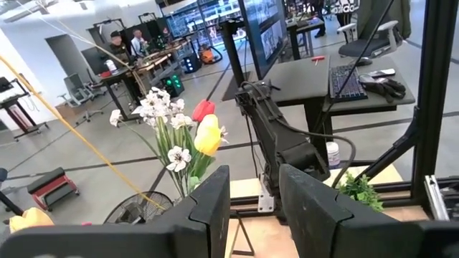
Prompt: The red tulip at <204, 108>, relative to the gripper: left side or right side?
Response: left

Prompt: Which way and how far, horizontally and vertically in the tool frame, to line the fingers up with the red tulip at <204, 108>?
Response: 5.9 cm left; 5.0 cm down

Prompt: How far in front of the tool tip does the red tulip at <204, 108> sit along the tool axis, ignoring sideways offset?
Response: 31.3 cm

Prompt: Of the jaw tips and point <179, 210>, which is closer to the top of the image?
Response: the jaw tips

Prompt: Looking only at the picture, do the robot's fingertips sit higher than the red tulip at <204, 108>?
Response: no

